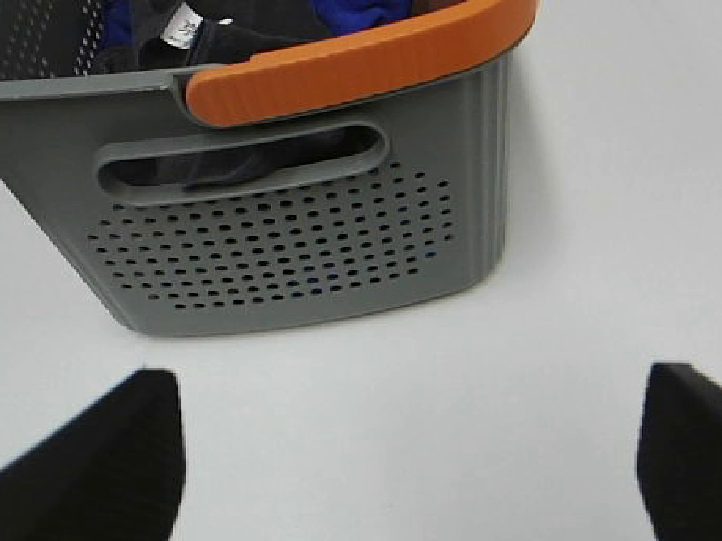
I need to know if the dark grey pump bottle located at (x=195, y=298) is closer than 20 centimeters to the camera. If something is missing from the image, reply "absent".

absent

How far is the spot at pixel (x=18, y=516) from where the picture was taken in cm? Number only.

8.1

What's the 3D distance the spot at pixel (x=587, y=231) to the spot at pixel (x=370, y=342) in cm? Number only.

14.5

